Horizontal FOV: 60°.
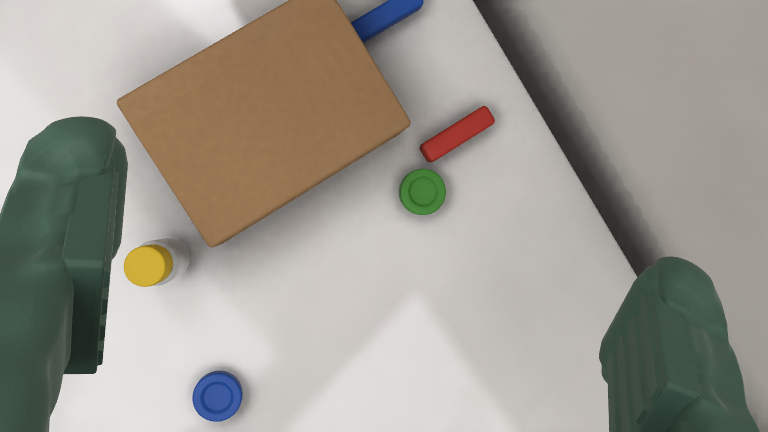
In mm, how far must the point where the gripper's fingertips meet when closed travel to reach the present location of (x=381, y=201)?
305

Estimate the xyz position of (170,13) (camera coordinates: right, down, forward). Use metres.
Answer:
(-0.136, -0.129, 0.422)

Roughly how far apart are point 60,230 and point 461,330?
0.37 metres

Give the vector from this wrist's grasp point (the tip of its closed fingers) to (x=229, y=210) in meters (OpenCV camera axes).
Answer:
(-0.089, -0.010, 0.248)

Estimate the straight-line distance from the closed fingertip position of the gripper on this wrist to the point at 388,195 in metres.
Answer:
0.31

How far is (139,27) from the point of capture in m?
0.42

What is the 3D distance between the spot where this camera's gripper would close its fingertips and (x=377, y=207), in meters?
0.30

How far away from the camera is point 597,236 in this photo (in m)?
0.46

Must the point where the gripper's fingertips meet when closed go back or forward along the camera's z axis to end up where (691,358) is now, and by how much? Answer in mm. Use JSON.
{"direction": "back", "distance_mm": 25}

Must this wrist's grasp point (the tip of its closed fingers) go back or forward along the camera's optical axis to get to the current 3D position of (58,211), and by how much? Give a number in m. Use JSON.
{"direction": "back", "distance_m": 0.036}

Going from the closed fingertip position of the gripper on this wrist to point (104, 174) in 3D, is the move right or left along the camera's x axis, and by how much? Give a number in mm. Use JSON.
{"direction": "left", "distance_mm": 47}

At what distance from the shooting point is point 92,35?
416 mm

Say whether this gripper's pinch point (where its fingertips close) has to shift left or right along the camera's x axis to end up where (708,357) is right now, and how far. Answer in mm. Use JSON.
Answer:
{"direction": "right", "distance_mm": 55}

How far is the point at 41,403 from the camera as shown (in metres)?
0.07

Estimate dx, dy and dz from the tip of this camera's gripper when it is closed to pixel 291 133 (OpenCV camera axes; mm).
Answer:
(-54, -55, 252)

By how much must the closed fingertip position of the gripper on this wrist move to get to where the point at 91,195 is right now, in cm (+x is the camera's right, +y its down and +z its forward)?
(-4.6, -1.0, -3.0)

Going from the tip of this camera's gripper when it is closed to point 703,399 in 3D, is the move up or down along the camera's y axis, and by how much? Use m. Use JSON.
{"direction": "down", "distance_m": 0.021}

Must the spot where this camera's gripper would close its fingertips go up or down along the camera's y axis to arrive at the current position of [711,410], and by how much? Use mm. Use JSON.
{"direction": "down", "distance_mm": 23}

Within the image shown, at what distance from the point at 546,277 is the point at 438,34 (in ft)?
0.59
